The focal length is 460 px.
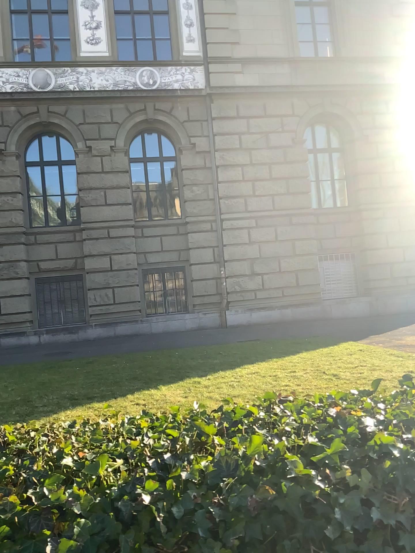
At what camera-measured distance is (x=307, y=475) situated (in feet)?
4.36

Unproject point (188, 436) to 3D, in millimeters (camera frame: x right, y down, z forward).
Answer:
(-63, 568, 1571)

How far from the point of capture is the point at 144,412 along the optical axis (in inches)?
72.2

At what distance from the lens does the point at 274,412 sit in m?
1.77

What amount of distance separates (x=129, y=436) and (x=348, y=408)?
781 millimetres

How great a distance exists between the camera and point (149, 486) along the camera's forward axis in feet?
4.15

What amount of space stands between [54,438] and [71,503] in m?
0.43

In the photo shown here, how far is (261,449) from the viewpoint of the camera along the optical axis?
56.2 inches

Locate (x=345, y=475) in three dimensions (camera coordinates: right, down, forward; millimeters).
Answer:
(401, 590, 1323)

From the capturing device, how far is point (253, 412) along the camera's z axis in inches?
70.4

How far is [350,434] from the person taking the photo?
154cm

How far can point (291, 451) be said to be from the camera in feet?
4.72

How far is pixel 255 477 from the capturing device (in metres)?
1.30

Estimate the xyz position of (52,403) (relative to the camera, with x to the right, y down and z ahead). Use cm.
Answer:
(-160, 138, 475)
